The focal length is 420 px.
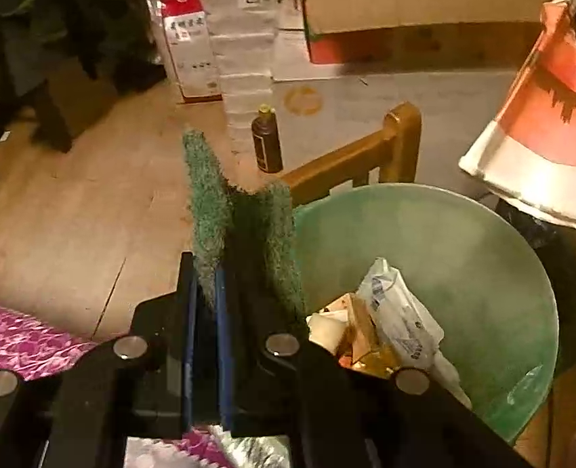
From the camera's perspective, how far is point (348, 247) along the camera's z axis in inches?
15.29

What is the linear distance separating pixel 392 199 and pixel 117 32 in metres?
1.096

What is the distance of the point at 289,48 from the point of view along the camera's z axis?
0.676 meters

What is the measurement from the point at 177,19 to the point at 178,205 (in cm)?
55.0

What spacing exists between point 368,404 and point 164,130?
51.41 inches

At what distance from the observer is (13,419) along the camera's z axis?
5.2cm

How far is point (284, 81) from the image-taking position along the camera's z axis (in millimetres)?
637

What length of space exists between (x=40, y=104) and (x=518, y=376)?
54.54 inches

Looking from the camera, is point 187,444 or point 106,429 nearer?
point 106,429

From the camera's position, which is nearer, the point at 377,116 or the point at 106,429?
the point at 106,429

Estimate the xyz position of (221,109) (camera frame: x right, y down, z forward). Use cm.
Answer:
(-21.2, -40.2, 129.1)

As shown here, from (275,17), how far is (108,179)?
69.2cm

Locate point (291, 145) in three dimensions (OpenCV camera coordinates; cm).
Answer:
(0.7, -16.1, 75.1)

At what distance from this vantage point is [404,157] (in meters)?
0.429

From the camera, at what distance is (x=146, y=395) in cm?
6.7

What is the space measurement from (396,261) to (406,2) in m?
0.327

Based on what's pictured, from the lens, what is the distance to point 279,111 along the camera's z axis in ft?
2.260

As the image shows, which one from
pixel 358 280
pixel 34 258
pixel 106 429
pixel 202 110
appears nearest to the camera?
pixel 106 429

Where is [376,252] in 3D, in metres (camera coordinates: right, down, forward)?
(0.086, 0.019, 0.399)

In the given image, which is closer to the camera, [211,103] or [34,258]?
[34,258]

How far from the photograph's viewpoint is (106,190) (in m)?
1.126

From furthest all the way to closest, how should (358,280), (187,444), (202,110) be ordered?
(202,110) > (358,280) > (187,444)

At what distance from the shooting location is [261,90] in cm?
97.9
